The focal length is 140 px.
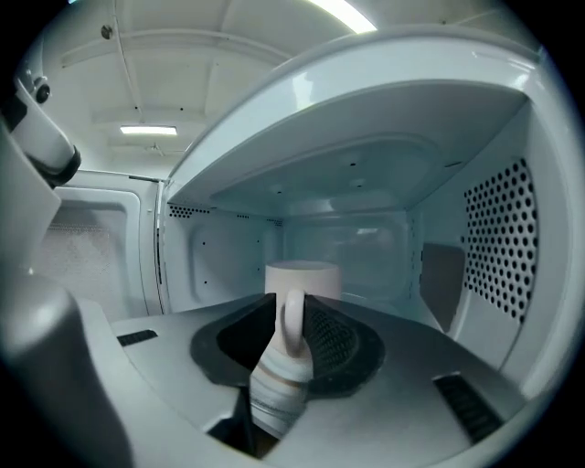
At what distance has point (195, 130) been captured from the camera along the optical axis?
7.131ft

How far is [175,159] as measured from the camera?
2.654 meters

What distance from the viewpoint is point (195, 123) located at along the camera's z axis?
6.250 feet

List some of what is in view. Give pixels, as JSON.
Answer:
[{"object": "pale cup", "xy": [302, 278]}]
